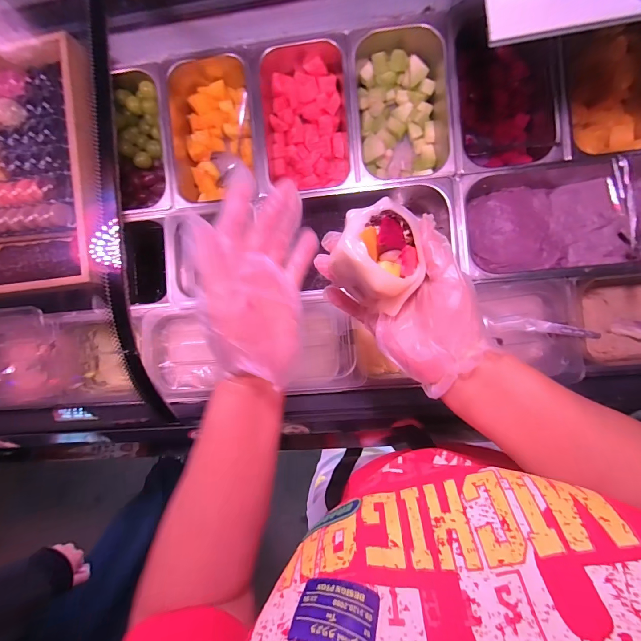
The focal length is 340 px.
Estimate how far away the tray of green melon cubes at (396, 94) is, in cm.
58.2
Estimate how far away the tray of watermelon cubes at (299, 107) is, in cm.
59.4
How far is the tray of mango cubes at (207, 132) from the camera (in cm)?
62.1
